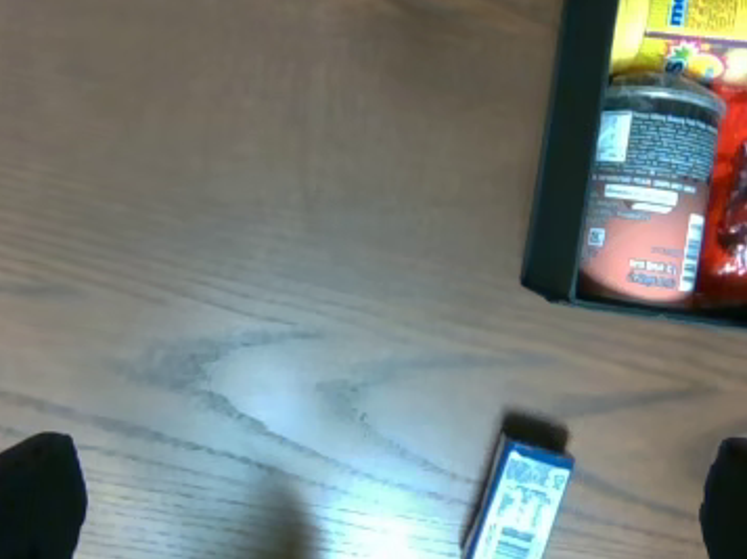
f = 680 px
(1) Do your fingertips sit left of the container at (664, 114)? Reply YES or NO.
Solution: YES
(2) After a forward step of 0.34 m, would the gripper's fingertips sit short of the container at (664, 114)? Reply YES or NO.
Solution: NO
